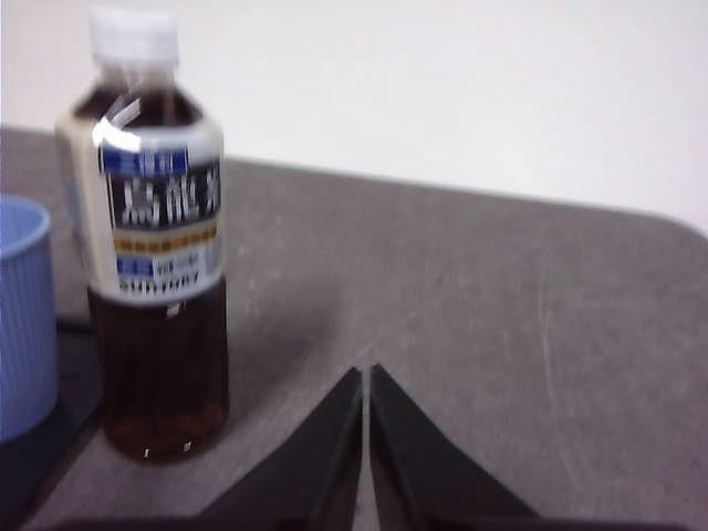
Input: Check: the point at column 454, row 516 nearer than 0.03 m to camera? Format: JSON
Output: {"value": false}
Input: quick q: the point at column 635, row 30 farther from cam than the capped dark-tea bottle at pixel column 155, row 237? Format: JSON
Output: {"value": true}
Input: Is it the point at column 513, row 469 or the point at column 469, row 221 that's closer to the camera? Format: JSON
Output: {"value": "point at column 513, row 469"}
